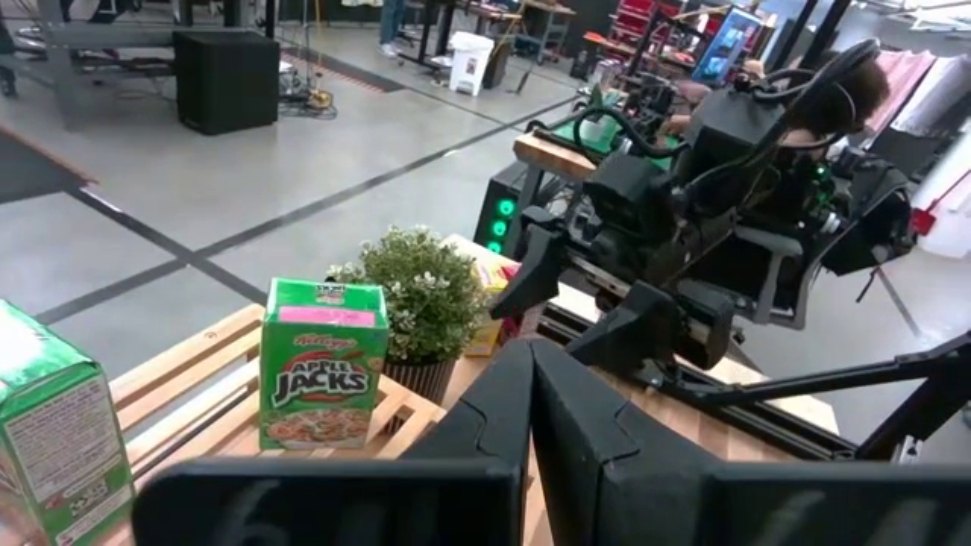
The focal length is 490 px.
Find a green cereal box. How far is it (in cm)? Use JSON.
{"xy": [325, 323], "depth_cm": 28.4}
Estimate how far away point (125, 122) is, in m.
2.978
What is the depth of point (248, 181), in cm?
274.4
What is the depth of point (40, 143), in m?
2.527
